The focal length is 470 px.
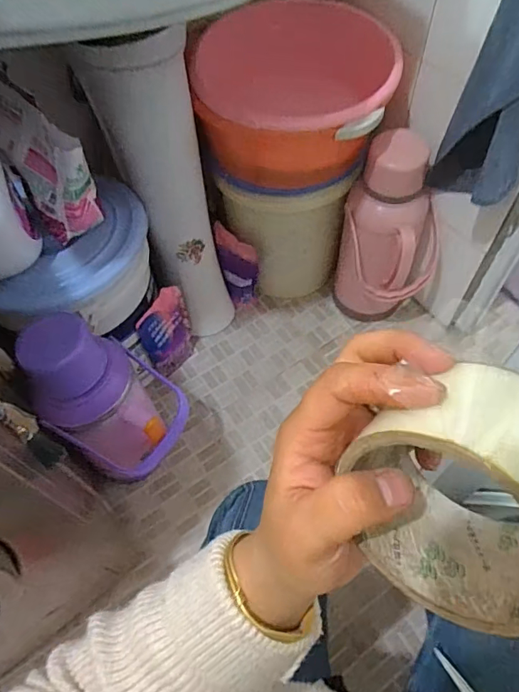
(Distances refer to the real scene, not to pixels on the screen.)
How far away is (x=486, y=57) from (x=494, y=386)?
0.648 meters

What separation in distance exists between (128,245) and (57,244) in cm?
10.6

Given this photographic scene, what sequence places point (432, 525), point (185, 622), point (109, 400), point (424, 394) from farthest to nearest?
point (109, 400) → point (185, 622) → point (432, 525) → point (424, 394)

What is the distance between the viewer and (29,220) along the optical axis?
2.256ft

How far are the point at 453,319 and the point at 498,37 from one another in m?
0.560

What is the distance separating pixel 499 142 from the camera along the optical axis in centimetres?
66.7

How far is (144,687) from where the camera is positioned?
25.1 centimetres

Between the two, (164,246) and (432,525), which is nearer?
(432,525)

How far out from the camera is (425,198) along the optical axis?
0.852m

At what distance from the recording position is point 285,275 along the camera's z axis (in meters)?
1.044

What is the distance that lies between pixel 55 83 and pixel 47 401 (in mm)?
448

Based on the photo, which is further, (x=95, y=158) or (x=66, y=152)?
(x=95, y=158)

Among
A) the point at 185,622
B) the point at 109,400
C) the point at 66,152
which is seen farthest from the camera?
the point at 109,400

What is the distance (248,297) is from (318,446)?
35.51 inches

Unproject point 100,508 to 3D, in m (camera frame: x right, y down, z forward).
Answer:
(-0.277, 0.283, 0.827)

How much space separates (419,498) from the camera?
230mm

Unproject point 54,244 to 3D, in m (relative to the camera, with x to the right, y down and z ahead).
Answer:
(-0.315, -0.156, 0.726)

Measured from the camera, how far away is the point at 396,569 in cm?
20.3

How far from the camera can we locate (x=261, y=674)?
0.256 meters

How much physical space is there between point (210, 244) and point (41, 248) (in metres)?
0.339

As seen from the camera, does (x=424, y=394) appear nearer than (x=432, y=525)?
Yes

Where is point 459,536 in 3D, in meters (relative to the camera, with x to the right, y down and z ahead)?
(0.092, 0.087, 0.217)

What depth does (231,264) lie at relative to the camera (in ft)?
3.382
